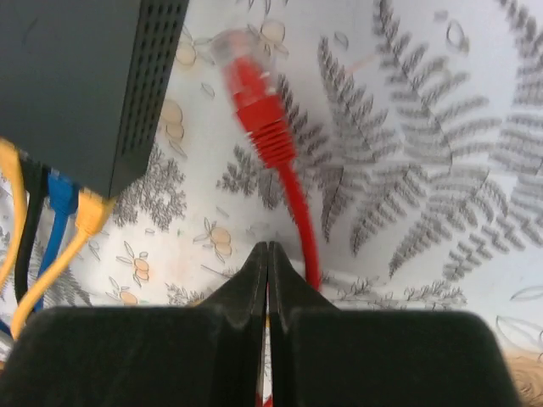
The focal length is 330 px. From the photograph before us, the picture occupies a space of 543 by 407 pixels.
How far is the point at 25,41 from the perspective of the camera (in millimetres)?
105

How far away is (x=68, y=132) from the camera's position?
4.69 inches

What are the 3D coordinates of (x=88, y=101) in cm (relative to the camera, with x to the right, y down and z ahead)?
(-6.1, -3.5, 10.9)

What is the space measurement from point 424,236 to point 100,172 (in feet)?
0.412

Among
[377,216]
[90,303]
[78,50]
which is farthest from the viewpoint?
[90,303]

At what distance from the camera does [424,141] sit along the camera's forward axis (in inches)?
4.31

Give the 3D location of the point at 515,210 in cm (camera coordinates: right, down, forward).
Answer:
(8.3, 0.1, 11.2)

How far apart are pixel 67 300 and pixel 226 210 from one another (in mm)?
163

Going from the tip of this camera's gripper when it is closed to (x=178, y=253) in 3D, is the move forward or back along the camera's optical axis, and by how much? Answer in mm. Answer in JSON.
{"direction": "forward", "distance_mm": 24}

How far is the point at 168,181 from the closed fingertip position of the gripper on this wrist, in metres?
0.055

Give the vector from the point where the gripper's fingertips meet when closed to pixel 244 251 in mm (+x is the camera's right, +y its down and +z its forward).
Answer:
(-11, 2, 9)

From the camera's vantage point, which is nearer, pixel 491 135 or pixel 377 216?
pixel 491 135

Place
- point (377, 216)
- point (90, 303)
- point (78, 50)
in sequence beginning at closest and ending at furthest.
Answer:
point (78, 50), point (377, 216), point (90, 303)

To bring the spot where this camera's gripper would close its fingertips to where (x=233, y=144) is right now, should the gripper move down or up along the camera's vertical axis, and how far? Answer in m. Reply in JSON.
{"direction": "up", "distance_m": 0.044}

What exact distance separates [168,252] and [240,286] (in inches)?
3.62

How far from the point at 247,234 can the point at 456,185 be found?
8.7 centimetres

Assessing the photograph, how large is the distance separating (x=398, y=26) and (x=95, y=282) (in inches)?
8.42

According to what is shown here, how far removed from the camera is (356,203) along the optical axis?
0.128 meters

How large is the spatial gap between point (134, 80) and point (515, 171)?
0.125 meters

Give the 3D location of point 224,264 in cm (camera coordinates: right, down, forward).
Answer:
(-2.4, 2.9, 16.7)

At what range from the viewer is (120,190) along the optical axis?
0.136 meters

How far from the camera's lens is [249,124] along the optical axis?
0.363ft

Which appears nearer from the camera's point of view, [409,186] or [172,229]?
[409,186]

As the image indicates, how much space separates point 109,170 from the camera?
0.123 meters

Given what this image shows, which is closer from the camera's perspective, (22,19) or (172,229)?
(22,19)

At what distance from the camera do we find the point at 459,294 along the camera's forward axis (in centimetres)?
13.5

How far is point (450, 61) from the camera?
0.316 feet
